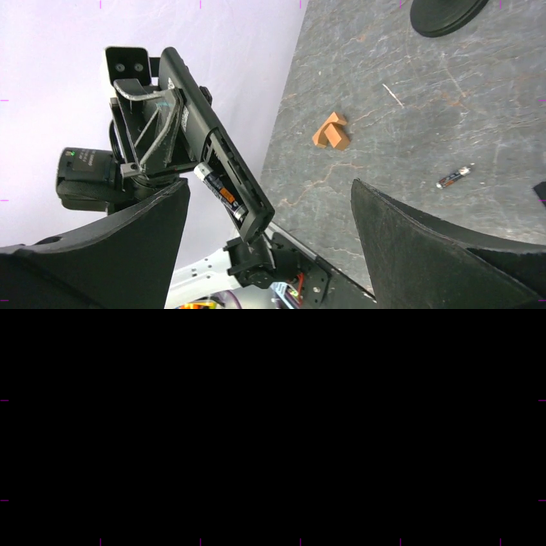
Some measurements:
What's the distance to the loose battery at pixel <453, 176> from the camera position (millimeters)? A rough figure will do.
353
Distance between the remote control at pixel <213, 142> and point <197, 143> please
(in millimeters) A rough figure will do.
20
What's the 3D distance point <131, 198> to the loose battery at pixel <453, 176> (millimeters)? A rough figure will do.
394
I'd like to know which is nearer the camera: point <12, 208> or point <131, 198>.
point <131, 198>
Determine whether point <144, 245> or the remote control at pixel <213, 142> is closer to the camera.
point <144, 245>
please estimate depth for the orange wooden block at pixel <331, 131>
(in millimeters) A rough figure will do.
539
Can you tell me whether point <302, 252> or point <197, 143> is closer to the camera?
point <197, 143>
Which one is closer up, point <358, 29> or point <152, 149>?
point <152, 149>
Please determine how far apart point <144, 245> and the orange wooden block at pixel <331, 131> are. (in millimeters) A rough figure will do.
476
